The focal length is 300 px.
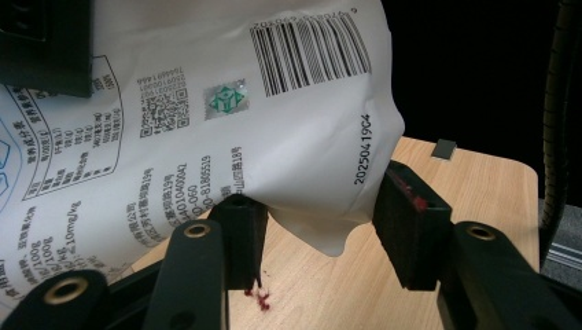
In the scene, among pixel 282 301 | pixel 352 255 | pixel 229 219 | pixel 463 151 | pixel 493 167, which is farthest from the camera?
pixel 463 151

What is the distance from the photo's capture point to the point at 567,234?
0.985m

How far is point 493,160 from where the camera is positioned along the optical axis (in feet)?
1.101

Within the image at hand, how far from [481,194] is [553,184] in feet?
0.205

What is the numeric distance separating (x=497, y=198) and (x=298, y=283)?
0.209 meters

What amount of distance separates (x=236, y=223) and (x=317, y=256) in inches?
7.11

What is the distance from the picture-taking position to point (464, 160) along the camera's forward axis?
0.339 m

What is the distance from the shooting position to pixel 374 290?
212mm

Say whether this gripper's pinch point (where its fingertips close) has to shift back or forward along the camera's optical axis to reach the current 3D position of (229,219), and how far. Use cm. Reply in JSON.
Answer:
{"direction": "back", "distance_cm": 4.1}

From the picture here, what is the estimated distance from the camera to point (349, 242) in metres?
0.251

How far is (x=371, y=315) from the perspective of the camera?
0.197 metres

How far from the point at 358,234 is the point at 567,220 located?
1198 mm

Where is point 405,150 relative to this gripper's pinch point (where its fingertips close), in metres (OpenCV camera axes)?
(0.130, -0.026, 0.250)

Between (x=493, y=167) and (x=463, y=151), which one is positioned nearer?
(x=493, y=167)

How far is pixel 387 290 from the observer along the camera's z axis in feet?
0.692

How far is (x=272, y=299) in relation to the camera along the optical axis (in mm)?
211

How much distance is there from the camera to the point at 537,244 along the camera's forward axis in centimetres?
23.7

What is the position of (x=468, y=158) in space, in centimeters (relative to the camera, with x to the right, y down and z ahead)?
(20.4, -0.8, 34.0)

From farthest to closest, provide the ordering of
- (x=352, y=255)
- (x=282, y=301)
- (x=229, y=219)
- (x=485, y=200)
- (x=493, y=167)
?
(x=493, y=167) → (x=485, y=200) → (x=352, y=255) → (x=282, y=301) → (x=229, y=219)

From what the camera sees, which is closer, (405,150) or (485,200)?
(485,200)

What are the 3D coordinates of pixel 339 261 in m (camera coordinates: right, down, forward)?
(0.038, 0.076, 0.234)

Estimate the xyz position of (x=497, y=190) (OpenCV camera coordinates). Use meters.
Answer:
(0.203, 0.025, 0.292)

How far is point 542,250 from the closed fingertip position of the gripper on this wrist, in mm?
246

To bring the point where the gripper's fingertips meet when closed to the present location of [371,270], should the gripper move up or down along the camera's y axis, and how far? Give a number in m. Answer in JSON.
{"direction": "down", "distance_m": 0.072}

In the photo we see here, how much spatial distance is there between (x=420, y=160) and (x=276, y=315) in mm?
240

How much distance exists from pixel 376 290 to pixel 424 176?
15.5 cm

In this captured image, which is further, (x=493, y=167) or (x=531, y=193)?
(x=493, y=167)
